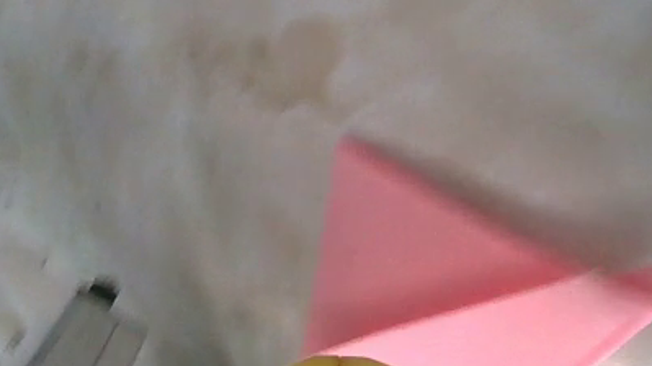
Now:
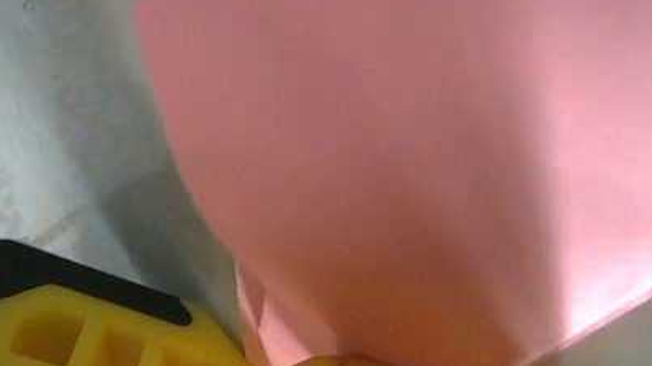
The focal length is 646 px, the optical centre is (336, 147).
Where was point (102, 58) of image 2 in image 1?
[203, 333]
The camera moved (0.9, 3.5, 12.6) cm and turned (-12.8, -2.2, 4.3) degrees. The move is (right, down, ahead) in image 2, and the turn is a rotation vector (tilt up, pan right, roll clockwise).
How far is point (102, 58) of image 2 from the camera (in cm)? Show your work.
Same point in image 1: (203, 333)
Lens distortion: small
Without the rotation = (203, 333) rotated by (12.8, 2.2, -4.3) degrees = (242, 191)
Parallax in x = 242 - 102 = 140 px
Pixels from centre = 242 - 336 = -94 px
Depth = (focal length × move right - pixels from centre × move ahead) / parallax = (646 × 0.9 - (-94) × 12.6) / 140 = (581.4 - (-1184.4)) / 140 = 1765.8 / 140 = 12.6 cm
